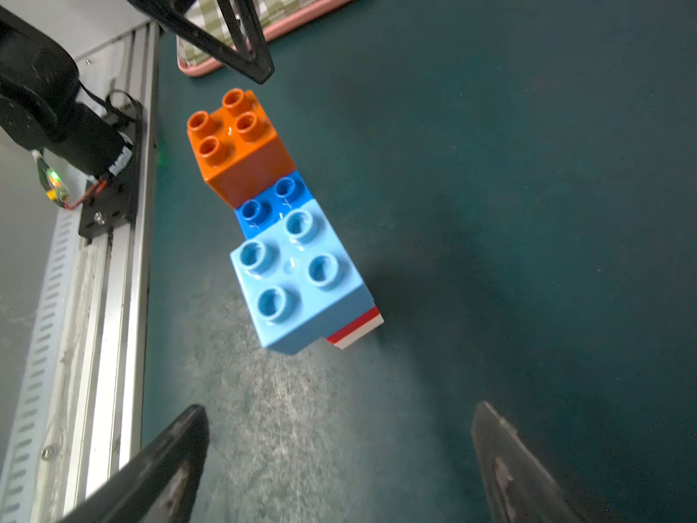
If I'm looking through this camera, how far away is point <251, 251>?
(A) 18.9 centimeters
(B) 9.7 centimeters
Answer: B
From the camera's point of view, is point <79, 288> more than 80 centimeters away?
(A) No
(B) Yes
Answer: A
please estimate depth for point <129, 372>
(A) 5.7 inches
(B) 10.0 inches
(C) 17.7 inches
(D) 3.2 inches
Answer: B
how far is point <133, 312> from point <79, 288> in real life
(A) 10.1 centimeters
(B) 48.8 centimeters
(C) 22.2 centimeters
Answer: A
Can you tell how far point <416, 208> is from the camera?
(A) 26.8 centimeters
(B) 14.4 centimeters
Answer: A
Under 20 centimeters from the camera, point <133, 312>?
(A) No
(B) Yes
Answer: A
